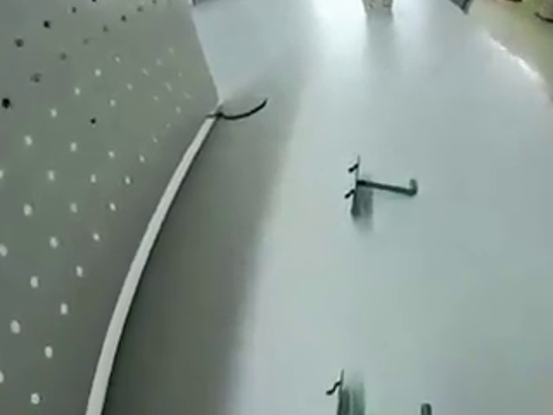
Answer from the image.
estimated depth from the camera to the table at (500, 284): 16.2 cm
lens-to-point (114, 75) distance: 23.7 cm
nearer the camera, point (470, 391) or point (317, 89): point (470, 391)
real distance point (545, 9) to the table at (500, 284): 467.4 cm
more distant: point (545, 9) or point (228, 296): point (545, 9)
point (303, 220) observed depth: 23.7 cm
